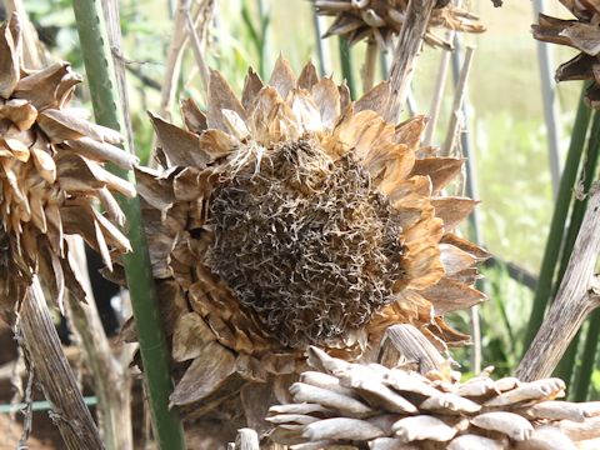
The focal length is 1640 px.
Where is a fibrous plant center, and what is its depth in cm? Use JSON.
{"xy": [306, 243], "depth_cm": 71.2}
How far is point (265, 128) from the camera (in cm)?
72.8
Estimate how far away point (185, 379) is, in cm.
70.2
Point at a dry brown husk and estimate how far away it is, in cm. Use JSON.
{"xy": [260, 219], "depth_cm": 71.5}
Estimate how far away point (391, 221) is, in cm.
72.4
